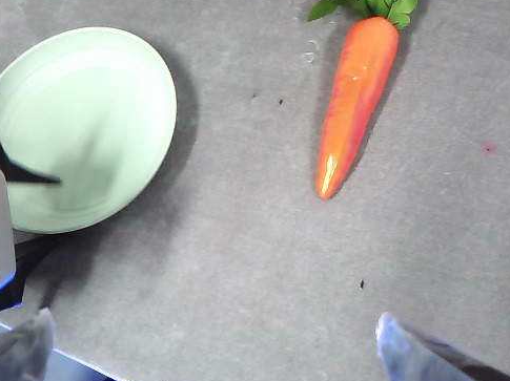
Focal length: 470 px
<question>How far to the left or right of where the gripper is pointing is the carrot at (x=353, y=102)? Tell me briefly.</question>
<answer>Estimate: 9.7 centimetres right.</answer>
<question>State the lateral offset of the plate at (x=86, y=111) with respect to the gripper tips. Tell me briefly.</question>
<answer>For the plate at (x=86, y=111): 12.1 centimetres left.</answer>
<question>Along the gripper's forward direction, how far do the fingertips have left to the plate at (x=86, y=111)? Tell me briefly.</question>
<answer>Approx. 33.3 centimetres.</answer>
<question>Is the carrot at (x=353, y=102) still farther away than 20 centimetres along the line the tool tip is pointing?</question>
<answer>yep</answer>
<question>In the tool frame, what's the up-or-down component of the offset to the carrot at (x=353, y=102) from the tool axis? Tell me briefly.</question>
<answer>That's 3.8 centimetres up, gripper frame.</answer>
